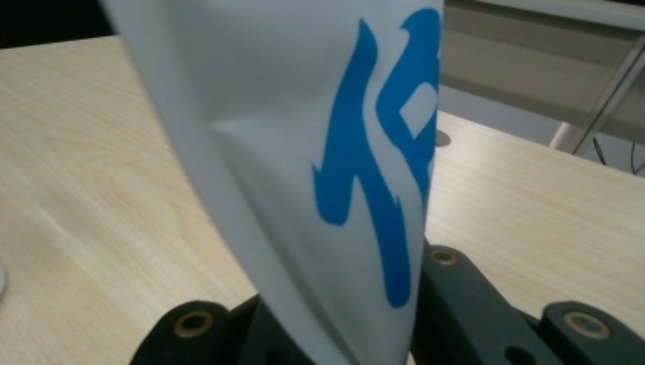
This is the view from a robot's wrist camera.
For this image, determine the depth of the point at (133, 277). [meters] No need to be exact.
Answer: Its depth is about 0.19 m.
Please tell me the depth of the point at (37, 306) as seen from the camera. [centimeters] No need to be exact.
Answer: The point at (37, 306) sits about 17 cm away.
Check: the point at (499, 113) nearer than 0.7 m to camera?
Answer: nope
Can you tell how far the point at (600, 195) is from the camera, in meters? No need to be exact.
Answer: It's about 0.31 m away.
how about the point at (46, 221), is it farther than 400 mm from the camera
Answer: nope
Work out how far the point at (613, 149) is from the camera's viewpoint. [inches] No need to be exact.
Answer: It's roughly 48 in from the lens.
